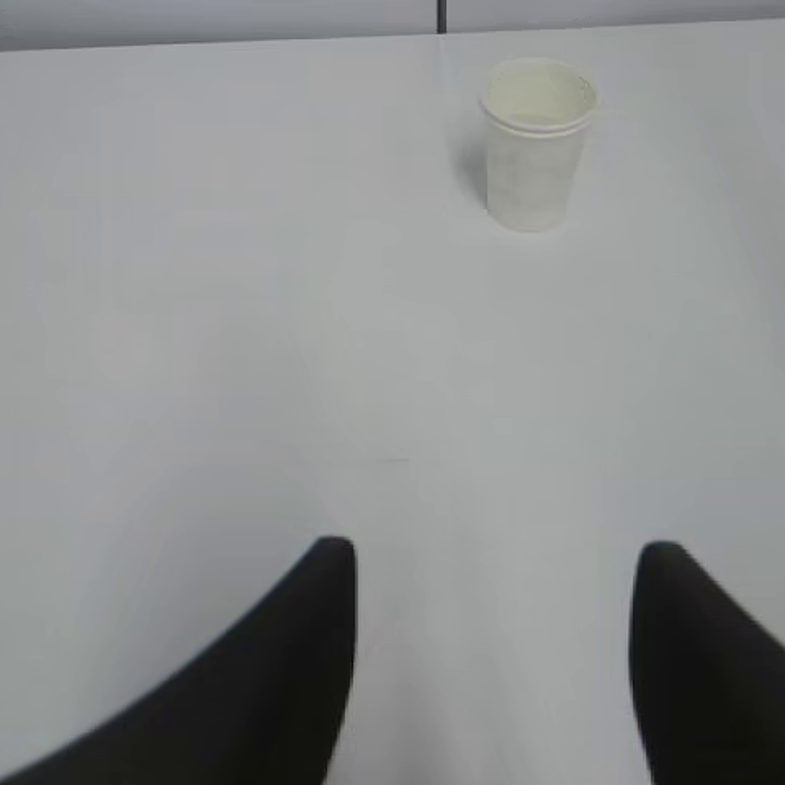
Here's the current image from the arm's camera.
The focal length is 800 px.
Prompt: Measured only along the gripper's pointing direction, how far away from the fingertips is the cup @ (537, 98)?
A) 128.2 cm B) 43.1 cm C) 25.0 cm D) 74.3 cm
Response: B

Prompt: Determine the vertical component, in the gripper camera image, of the cup @ (537, 98)'s offset from the gripper's pointing line.
A) down: 4.7 cm B) up: 4.7 cm
Response: B

Prompt: In image terms, is the cup @ (537, 98) left of the end effector?
A) No B) Yes
Response: A

